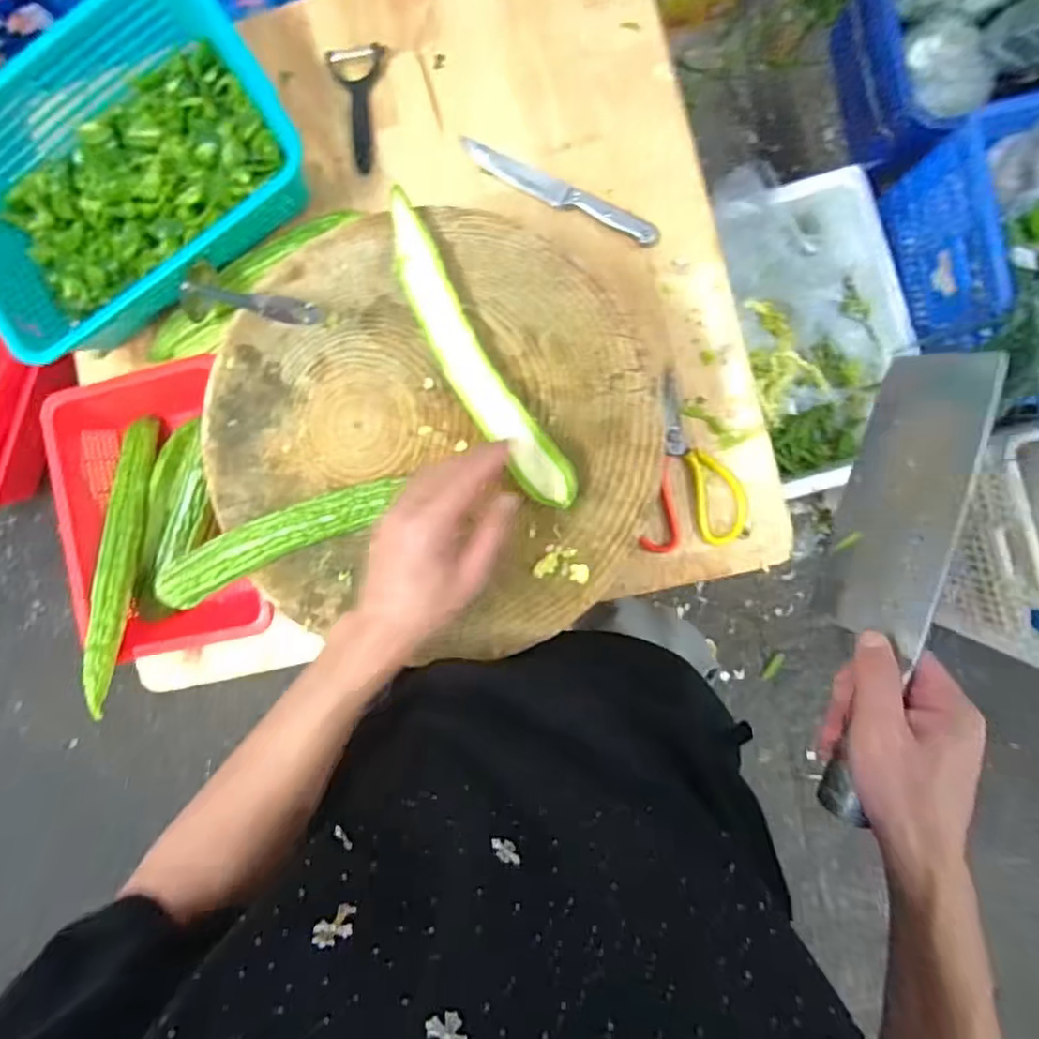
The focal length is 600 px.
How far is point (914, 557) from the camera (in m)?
0.409
